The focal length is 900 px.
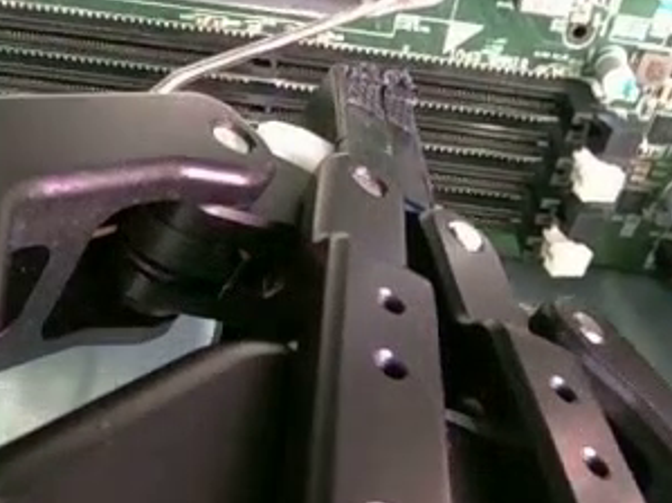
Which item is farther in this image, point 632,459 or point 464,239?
point 464,239

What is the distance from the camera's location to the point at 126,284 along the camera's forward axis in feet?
0.374

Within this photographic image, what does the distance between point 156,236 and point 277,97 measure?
0.264ft

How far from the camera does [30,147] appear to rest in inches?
3.68

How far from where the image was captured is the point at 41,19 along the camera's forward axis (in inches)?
6.88

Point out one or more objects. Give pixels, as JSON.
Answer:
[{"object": "wire lever", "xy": [284, 32]}]

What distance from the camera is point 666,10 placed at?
0.179 m

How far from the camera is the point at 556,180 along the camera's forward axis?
19.3 centimetres

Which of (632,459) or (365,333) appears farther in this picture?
(632,459)

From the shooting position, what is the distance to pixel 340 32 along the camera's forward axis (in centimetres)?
18.0

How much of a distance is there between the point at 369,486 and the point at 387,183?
0.068 meters

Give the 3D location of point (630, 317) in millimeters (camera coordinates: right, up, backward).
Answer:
(68, -16, -209)

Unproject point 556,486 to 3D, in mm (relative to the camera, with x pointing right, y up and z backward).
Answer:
(21, -23, -86)

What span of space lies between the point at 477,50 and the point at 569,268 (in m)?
0.050

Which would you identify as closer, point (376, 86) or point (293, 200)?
point (293, 200)

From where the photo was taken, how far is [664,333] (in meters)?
0.205

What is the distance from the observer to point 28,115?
0.098 m

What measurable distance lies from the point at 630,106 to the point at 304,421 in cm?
13.6
